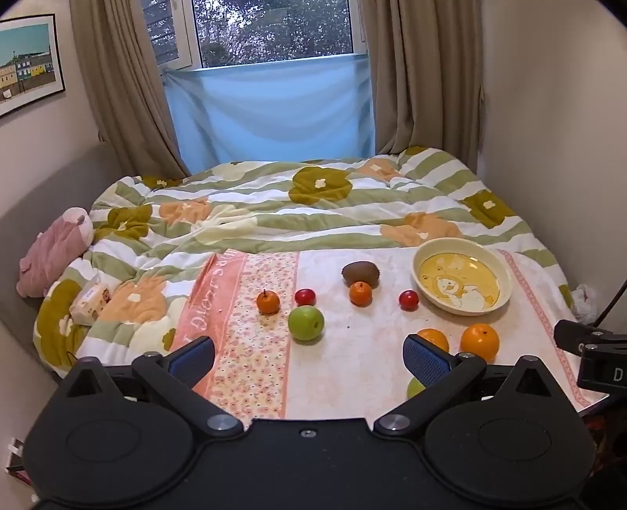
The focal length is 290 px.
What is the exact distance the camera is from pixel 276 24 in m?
1.152

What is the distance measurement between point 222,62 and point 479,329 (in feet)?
5.624

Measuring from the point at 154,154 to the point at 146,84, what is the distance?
43.2 cm

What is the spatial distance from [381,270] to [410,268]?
0.189ft

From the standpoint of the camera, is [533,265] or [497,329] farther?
[533,265]

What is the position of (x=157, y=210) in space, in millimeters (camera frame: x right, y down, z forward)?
(-635, -257, 1091)

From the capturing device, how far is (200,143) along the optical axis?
1547mm

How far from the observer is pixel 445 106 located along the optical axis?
4.093 ft

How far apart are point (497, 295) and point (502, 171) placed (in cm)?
114.8

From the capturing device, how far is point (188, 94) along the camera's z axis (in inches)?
53.20

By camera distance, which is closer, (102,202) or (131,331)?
(131,331)

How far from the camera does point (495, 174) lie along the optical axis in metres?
1.288

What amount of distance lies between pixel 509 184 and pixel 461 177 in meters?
0.339

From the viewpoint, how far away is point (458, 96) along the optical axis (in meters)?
1.210

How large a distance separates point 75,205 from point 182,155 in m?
0.750

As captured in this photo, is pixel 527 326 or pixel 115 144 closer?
pixel 527 326

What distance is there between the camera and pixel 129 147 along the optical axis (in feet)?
4.442

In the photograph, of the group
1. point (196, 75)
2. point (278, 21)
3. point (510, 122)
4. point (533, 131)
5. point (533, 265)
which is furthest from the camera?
point (196, 75)

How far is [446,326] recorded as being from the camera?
0.428 metres

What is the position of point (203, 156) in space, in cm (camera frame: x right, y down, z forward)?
(-64.0, -70.1, 159.4)

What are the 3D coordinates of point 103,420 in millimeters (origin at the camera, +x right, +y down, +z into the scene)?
(-50, 36, 51)

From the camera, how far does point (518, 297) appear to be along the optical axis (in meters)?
0.450

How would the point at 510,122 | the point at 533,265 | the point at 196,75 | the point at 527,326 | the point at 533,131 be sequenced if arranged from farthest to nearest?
the point at 196,75, the point at 510,122, the point at 533,131, the point at 533,265, the point at 527,326
